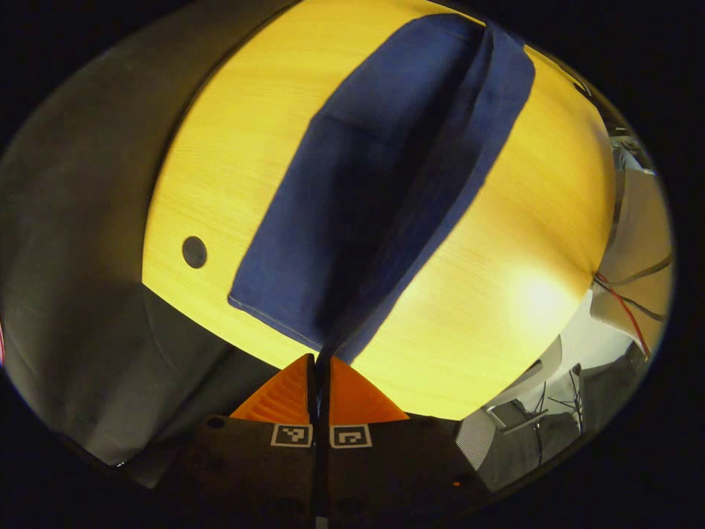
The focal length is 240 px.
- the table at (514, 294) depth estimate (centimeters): 26.9
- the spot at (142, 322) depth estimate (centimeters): 35.6
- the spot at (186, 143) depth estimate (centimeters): 25.2
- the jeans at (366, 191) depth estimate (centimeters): 24.3
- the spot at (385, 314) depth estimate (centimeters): 29.8
